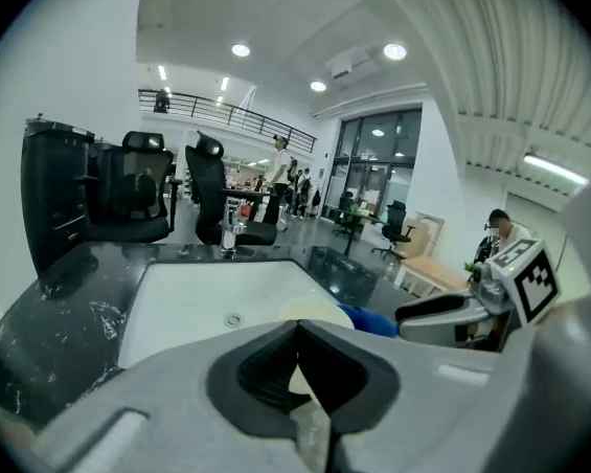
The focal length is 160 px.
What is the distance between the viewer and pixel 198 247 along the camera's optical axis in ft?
1.506

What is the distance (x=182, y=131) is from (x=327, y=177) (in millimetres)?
5490

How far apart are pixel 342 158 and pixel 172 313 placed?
265.67 inches

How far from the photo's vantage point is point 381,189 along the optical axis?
470.7cm

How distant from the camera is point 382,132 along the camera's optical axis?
15.035ft

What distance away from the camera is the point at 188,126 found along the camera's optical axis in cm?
394.3

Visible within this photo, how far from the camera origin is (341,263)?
2.002 feet

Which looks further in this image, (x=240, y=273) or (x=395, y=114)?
(x=395, y=114)

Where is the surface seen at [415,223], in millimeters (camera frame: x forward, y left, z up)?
(3420, -3034, 363)

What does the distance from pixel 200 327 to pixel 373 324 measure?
0.918ft

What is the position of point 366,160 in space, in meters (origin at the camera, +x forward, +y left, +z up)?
(5.070, -2.509, 2.724)

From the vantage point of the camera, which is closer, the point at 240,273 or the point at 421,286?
the point at 240,273

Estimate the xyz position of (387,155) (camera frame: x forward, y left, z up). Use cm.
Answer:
(449.6, -301.7, 271.7)

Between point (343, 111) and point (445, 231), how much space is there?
220.11 inches

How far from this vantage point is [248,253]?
0.514 m

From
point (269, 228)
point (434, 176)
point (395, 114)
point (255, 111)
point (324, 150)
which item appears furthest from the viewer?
point (324, 150)

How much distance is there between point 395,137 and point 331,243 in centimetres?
441.6

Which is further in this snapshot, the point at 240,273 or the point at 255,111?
the point at 255,111

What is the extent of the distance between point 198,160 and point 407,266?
6.219 ft

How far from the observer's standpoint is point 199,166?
949mm

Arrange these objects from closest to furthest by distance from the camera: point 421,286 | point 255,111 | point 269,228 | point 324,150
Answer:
point 269,228 → point 421,286 → point 255,111 → point 324,150

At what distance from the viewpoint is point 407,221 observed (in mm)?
3582

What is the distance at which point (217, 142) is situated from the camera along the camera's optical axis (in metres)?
1.112
